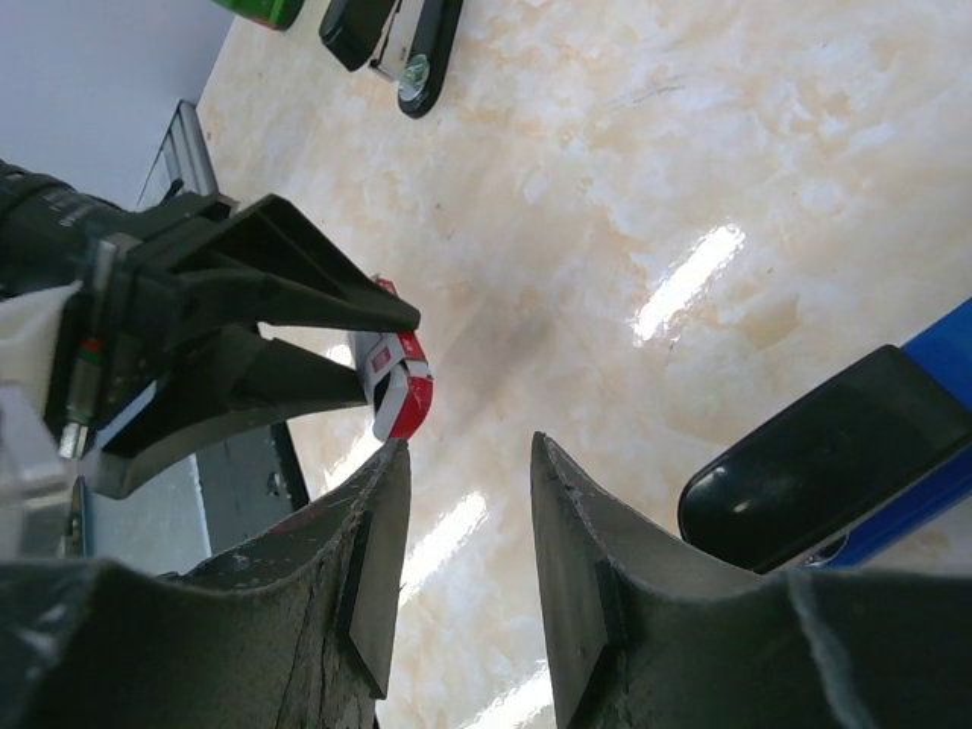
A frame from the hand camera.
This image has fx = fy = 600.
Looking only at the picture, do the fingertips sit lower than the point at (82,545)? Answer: no
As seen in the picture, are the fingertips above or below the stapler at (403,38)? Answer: below
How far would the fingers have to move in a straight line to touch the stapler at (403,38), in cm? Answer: 29.1 centimeters
